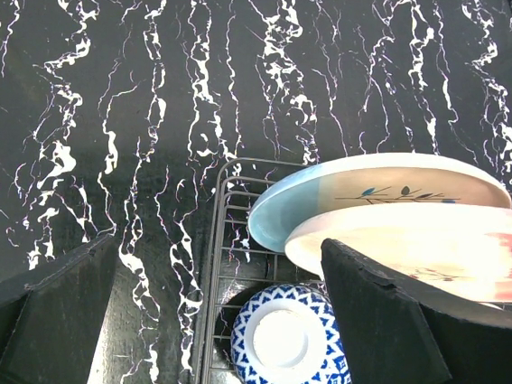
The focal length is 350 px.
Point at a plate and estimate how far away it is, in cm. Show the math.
Pixel: (383, 177)
Endpoints: (248, 217), (483, 171)
Apparent span = sqrt((483 - 248)^2 + (217 - 171)^2) = 239 px
Real span ≈ 17.1 cm
Distance from the camera = focal length * real span / apparent span = 350 * 17.1 / 239 = 25.0 cm
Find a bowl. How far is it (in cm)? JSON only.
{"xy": [289, 360], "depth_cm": 27.8}
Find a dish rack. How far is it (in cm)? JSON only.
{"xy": [243, 267], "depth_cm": 39.3}
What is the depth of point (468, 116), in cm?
50.0
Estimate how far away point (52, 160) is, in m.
0.39
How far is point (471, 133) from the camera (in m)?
0.49
